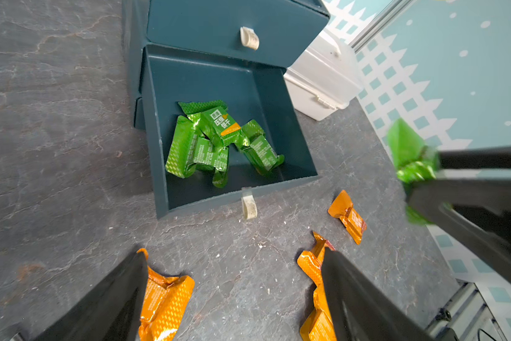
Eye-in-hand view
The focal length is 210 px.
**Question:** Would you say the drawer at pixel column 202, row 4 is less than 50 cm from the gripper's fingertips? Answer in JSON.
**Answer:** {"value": true}

